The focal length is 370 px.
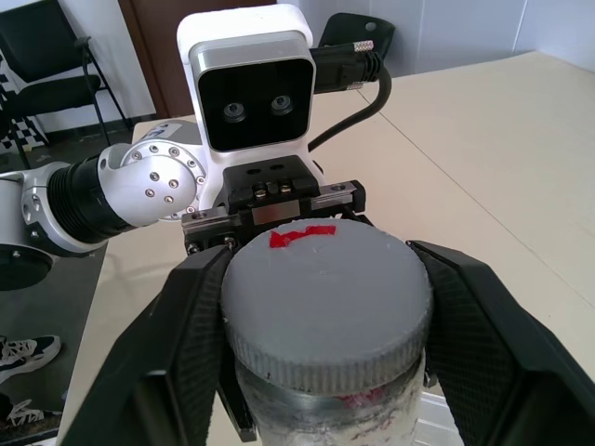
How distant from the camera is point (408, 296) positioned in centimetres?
7.6

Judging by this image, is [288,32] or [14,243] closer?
[288,32]

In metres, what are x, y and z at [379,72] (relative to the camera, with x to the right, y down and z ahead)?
(0.037, -0.062, 0.148)

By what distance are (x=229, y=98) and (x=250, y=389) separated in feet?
0.314

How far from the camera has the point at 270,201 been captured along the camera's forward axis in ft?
0.462

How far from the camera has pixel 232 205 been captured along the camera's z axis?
14.0cm

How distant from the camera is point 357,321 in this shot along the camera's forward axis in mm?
71

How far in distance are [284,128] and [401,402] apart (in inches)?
4.22

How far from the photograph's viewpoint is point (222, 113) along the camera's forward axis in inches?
5.30

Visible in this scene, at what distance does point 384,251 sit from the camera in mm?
87

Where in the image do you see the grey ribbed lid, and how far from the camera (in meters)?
(324, 307), 0.075 meters

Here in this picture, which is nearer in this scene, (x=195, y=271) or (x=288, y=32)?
(x=195, y=271)

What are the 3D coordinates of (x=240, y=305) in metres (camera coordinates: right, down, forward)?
(-0.011, 0.018, 0.078)

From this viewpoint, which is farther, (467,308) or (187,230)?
(187,230)

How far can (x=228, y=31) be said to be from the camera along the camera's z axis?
0.413 feet

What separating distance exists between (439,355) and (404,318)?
0.017m

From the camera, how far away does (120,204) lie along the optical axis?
0.228m

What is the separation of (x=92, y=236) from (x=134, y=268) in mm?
126
